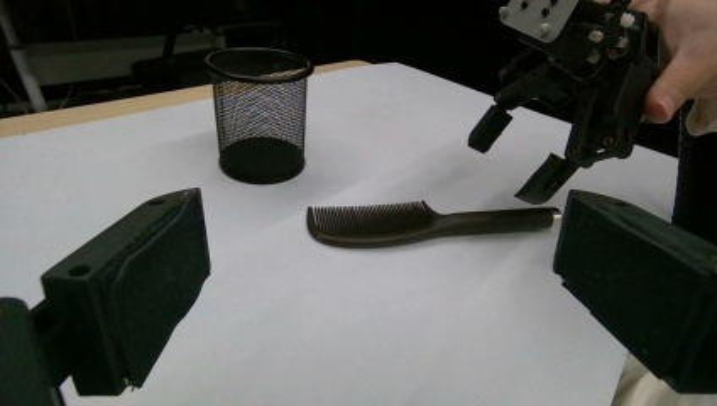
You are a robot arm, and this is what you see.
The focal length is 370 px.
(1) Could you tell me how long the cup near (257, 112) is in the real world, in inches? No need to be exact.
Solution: Around 5 inches, longest side.
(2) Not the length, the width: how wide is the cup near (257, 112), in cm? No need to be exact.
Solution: Something like 7 centimetres.
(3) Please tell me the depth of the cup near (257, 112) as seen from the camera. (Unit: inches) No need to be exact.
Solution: The cup near (257, 112) sits about 12 inches away.
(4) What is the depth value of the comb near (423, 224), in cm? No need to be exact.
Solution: I'd say 30 centimetres.
